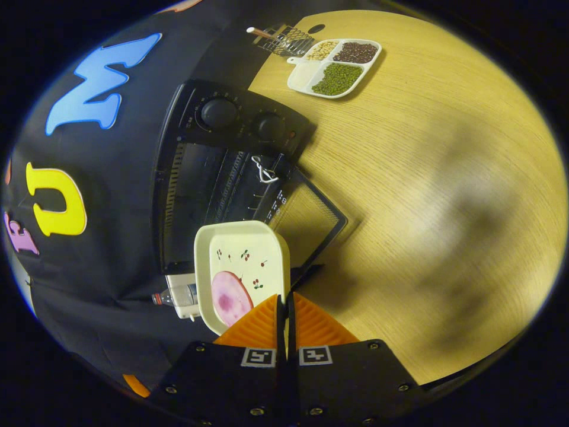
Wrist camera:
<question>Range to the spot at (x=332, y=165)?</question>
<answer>~22.6 cm.</answer>
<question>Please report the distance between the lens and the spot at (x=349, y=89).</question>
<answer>~17.6 cm.</answer>
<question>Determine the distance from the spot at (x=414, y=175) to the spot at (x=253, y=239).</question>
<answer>~17.4 cm.</answer>
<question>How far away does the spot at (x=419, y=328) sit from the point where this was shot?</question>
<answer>~12.6 cm.</answer>
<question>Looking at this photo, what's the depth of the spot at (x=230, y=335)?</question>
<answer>~7.9 cm.</answer>
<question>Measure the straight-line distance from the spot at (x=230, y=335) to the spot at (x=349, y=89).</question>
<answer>~28.7 cm.</answer>
